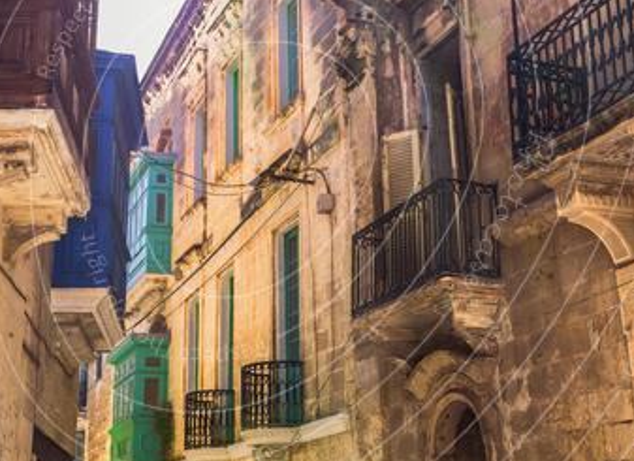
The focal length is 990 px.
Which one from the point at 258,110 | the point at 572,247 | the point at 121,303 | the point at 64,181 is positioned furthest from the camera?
the point at 258,110

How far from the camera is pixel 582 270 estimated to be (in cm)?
880

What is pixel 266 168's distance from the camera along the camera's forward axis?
57.2ft

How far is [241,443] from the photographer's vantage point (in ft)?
54.1

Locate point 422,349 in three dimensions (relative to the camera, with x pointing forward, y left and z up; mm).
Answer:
(11544, -1206, -1368)

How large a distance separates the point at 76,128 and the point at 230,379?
10.1 meters

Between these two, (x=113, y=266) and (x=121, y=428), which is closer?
(x=113, y=266)

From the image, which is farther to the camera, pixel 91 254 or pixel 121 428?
pixel 121 428

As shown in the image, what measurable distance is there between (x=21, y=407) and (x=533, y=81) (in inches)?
210

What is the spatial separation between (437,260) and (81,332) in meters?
4.28

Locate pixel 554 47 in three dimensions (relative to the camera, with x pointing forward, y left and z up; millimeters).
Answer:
(9008, -2121, 1643)

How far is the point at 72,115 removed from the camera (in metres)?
8.21

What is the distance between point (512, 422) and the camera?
375 inches

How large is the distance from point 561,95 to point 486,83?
202 centimetres

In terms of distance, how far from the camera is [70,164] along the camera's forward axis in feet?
24.1

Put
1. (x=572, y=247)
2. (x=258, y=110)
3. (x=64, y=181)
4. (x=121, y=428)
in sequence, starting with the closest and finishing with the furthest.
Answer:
(x=64, y=181) < (x=572, y=247) < (x=258, y=110) < (x=121, y=428)

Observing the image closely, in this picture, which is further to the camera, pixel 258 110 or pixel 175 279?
pixel 175 279

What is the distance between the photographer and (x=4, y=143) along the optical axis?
6621 millimetres

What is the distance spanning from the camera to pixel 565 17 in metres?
8.55

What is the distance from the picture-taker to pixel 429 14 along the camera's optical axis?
39.4 ft

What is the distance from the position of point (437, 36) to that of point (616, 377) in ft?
16.9

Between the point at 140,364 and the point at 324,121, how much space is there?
31.5 ft

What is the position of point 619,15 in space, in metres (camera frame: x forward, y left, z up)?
(7.75, -2.32, 1.66)
